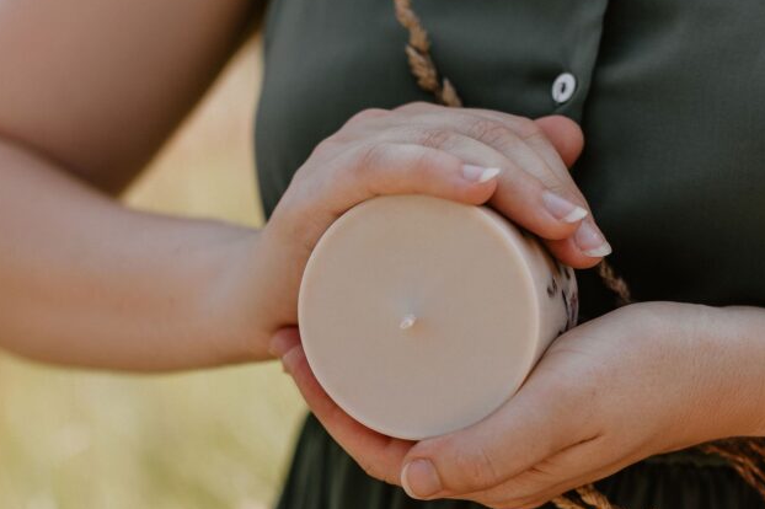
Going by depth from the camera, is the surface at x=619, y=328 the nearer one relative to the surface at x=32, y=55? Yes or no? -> yes
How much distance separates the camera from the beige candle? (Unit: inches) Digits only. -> 21.1
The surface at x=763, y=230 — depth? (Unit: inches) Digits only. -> 22.9
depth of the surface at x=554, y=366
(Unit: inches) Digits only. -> 20.8
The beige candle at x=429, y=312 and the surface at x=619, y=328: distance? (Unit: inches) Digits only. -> 2.3
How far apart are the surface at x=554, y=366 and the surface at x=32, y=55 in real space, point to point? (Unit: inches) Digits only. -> 11.5
